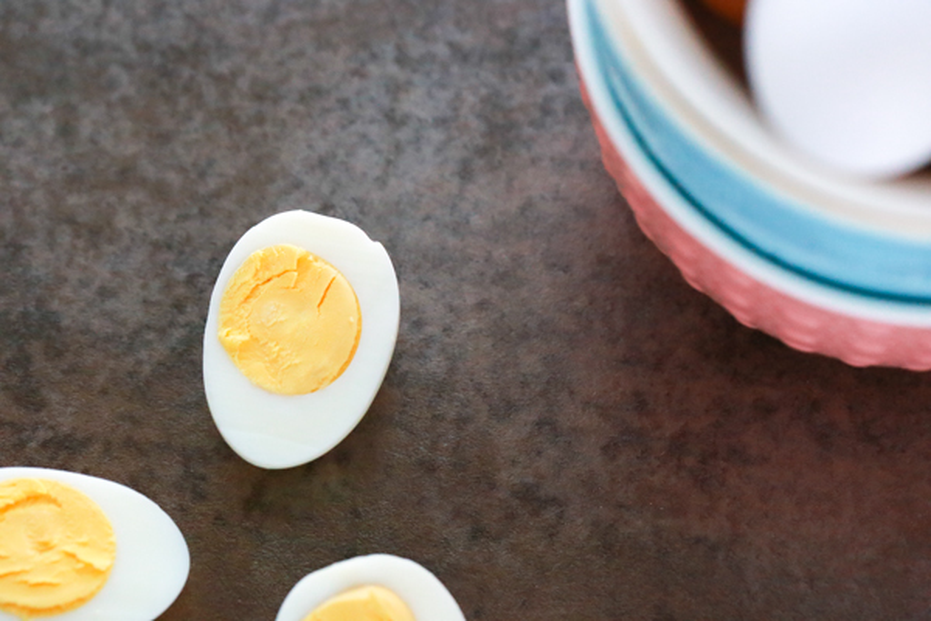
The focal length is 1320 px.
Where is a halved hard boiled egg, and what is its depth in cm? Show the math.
Pixel: (297, 336)
Endpoints: (263, 466), (331, 218)
Apparent size = √((331 - 263)² + (466 - 218)²) = 257 px
Actual size ≈ 5.6 cm
Distance = focal length · actual size / apparent size = 1320 · 5.6 / 257 = 28.8 cm
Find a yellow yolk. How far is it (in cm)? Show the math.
Pixel: (289, 320)
Endpoints: (258, 252), (320, 388)
Apparent size = √((320 - 258)² + (388 - 252)²) = 149 px
Actual size ≈ 3.2 cm
Distance = focal length · actual size / apparent size = 1320 · 3.2 / 149 = 28.3 cm
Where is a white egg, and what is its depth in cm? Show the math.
Pixel: (331, 404)
Endpoints: (259, 466), (349, 224)
Apparent size = √((349 - 259)² + (466 - 224)²) = 258 px
Actual size ≈ 5.6 cm
Distance = focal length · actual size / apparent size = 1320 · 5.6 / 258 = 28.7 cm
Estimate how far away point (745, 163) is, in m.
0.200
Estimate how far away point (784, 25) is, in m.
0.201
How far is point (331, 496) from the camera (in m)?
0.298
